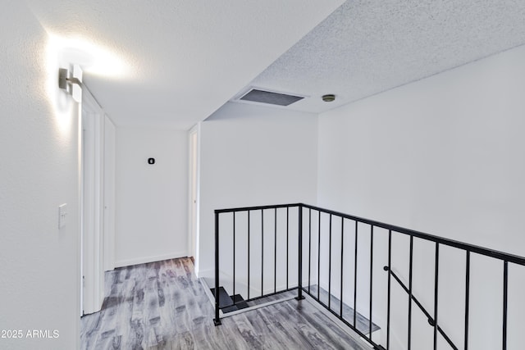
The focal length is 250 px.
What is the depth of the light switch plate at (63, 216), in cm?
134.3
